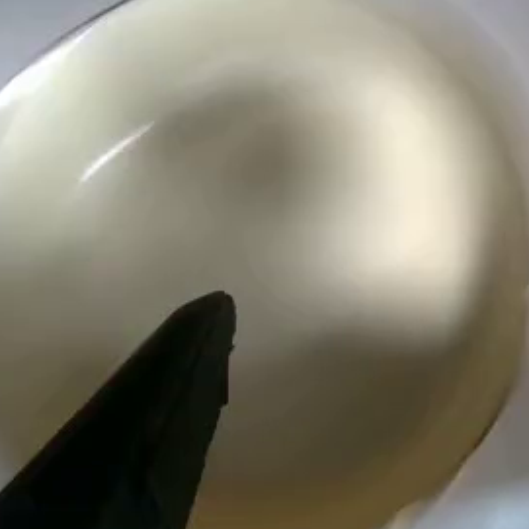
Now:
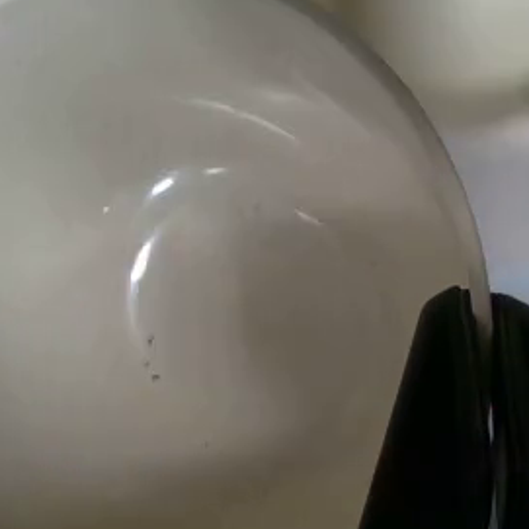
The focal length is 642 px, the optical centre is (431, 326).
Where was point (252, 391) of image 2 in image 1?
out of view
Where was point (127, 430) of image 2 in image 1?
out of view
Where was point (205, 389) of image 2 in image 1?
out of view
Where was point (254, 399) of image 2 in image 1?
out of view
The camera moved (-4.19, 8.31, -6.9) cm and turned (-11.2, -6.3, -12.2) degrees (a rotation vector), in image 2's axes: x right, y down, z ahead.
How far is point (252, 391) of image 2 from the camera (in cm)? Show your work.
In image 1: out of view, so can't triangulate
Depth ≈ 16.9 cm
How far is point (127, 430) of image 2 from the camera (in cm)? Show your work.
In image 1: out of view, so can't triangulate
Depth ≈ 16.2 cm
